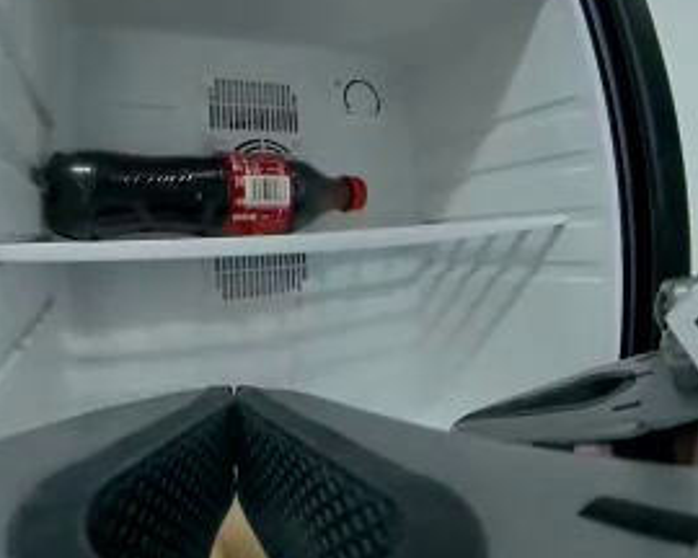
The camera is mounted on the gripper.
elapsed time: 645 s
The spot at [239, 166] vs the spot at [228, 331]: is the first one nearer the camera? yes
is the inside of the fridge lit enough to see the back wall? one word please yes
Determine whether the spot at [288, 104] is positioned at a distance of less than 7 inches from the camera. no
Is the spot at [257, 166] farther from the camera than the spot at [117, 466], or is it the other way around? the spot at [257, 166]
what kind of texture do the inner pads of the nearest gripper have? a bumpy, grid-like texture
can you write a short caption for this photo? a robot gripper reaches toward a drink lying on its side in a nearly empty fridge.
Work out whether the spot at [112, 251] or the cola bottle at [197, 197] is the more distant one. the cola bottle at [197, 197]
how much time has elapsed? 645 seconds have elapsed.
